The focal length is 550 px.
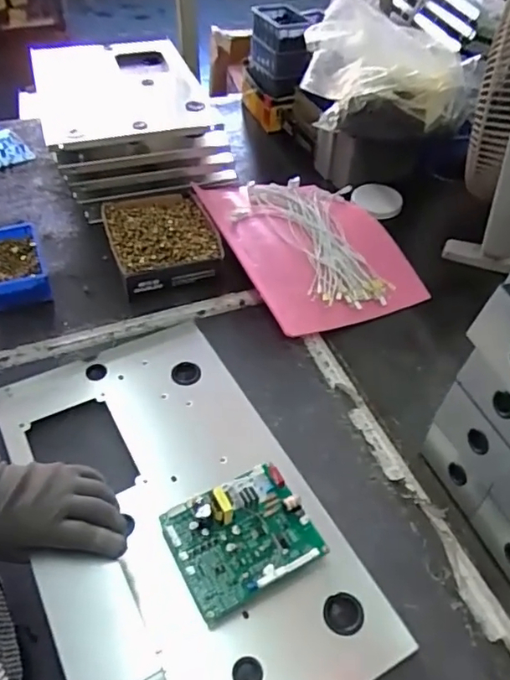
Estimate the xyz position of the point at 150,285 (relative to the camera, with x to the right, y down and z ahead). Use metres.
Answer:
(-0.172, -0.089, 0.901)

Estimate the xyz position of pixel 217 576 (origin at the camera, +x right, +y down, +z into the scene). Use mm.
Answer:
(-40, 249, 563)

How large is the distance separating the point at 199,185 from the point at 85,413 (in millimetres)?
527

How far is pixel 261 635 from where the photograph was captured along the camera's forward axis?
0.56 m

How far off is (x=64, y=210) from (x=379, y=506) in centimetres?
84.7

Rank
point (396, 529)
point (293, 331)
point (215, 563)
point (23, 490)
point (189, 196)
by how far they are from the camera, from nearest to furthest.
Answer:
point (23, 490), point (215, 563), point (396, 529), point (293, 331), point (189, 196)

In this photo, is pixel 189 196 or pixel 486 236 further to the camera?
pixel 189 196

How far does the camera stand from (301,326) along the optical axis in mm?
824

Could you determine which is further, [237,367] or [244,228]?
[244,228]

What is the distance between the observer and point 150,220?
1.00 meters

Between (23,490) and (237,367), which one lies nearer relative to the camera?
(23,490)

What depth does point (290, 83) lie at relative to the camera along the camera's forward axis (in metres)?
1.22

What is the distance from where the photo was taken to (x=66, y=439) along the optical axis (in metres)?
0.71

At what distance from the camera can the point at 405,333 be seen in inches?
34.57

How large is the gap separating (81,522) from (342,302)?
529 mm

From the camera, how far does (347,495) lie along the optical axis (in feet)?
2.19

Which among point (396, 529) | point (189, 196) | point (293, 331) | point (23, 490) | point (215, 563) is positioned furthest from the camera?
point (189, 196)

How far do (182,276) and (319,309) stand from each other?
0.762ft

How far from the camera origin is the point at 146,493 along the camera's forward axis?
65.4 centimetres

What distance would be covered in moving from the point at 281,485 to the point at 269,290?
355 millimetres

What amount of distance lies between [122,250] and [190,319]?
7.47 inches

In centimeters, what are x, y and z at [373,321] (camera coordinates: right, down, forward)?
(18.6, -2.9, 87.0)

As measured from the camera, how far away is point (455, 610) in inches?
22.66
